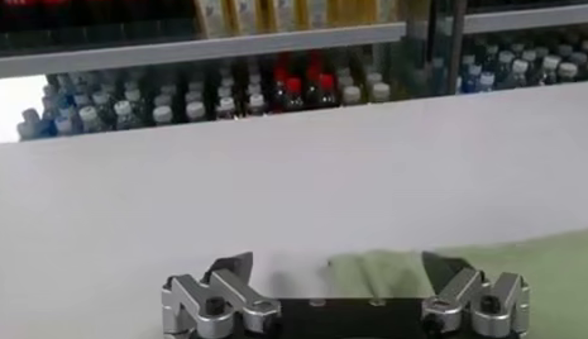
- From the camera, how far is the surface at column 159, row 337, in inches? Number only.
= 8
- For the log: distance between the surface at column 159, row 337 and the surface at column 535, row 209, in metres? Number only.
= 0.23
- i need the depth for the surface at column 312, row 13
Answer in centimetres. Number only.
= 87
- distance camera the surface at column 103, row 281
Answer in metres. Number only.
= 0.24
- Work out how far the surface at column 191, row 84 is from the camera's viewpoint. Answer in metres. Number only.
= 1.06
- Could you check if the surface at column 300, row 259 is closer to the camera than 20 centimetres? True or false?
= False.
